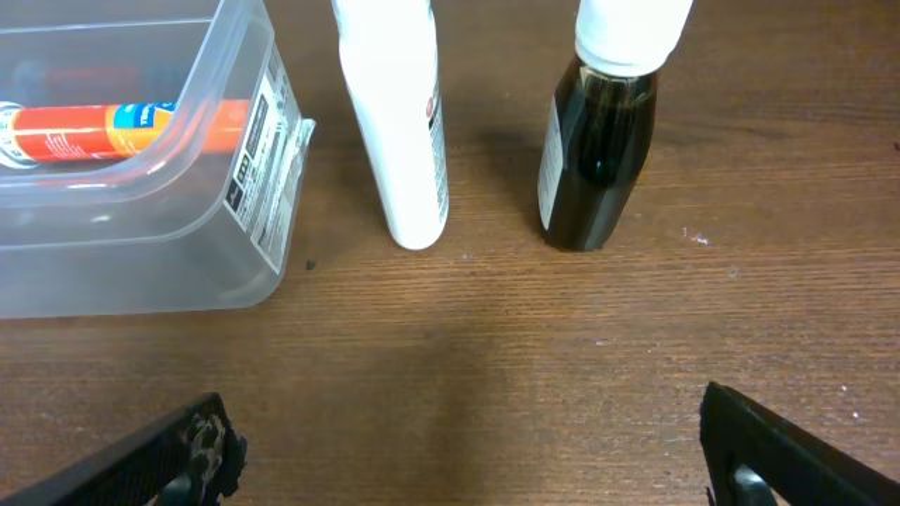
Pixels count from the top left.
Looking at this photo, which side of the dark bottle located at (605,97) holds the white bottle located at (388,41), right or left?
left
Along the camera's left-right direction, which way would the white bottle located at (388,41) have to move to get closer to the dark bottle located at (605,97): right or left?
right
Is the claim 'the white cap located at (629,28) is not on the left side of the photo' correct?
yes
